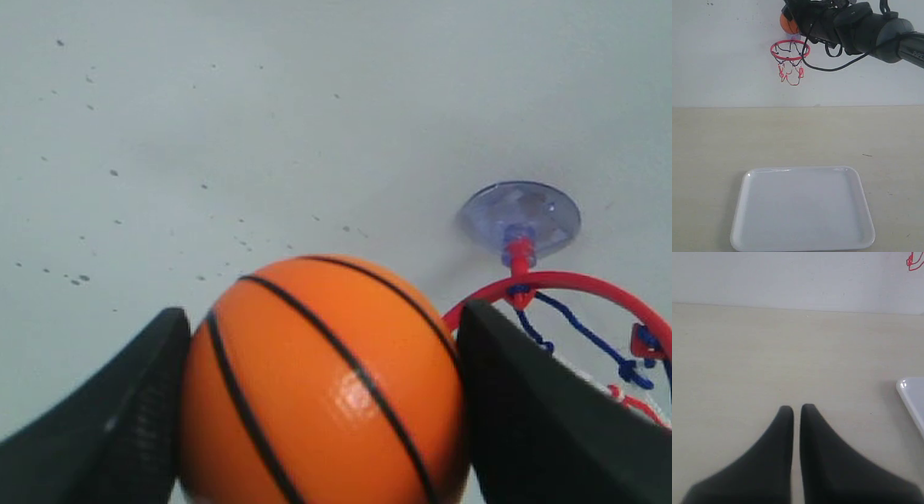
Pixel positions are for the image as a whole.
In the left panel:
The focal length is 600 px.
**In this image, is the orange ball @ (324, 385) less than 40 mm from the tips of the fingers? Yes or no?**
yes

